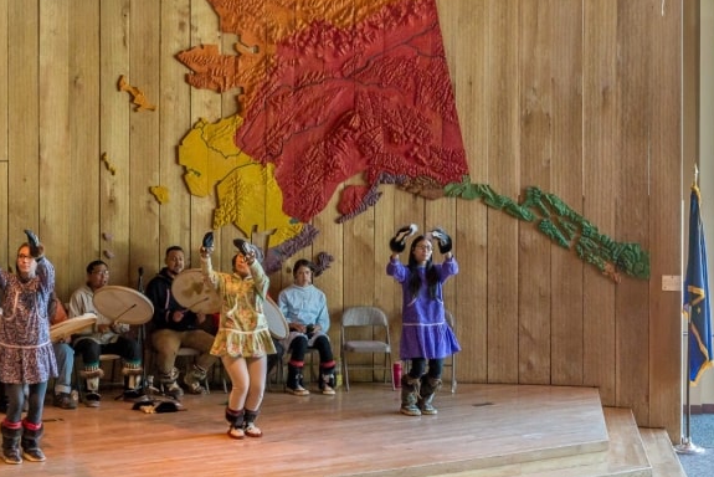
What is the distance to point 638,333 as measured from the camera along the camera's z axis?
1109 centimetres

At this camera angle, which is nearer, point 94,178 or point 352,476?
point 352,476

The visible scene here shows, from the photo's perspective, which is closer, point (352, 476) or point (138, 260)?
point (352, 476)

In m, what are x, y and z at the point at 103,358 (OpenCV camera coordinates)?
(-1.98, 0.94, 10.77)

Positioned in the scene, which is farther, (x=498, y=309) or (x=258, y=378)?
(x=498, y=309)

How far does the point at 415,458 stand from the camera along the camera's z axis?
27.5ft

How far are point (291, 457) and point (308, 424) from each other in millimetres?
1183

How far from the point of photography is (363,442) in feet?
29.1

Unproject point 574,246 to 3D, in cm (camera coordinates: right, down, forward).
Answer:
(178, 7, 1119)

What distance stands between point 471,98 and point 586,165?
110 centimetres

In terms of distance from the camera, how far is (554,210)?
11.2 metres

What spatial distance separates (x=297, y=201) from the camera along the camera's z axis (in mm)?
11225

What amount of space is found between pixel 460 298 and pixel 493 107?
5.26 feet

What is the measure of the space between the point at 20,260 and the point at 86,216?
291cm

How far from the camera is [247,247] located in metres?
8.91

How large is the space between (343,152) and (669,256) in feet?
9.15

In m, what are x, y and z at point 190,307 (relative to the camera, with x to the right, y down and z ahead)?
(-1.24, 0.52, 10.28)

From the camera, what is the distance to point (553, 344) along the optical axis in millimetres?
11282

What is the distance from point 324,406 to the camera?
10260mm

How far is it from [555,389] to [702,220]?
6.33 feet

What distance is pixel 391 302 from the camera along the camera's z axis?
37.2 ft
